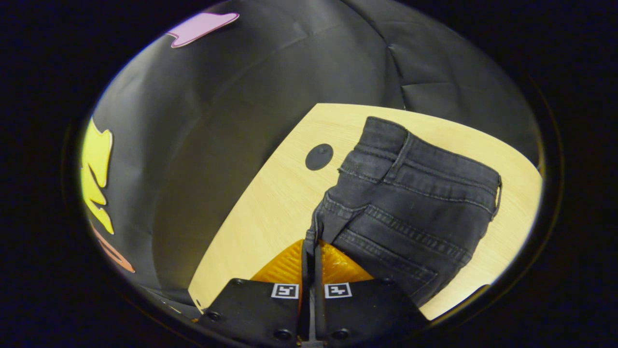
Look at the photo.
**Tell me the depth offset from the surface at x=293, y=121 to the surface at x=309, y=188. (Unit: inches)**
-4.4

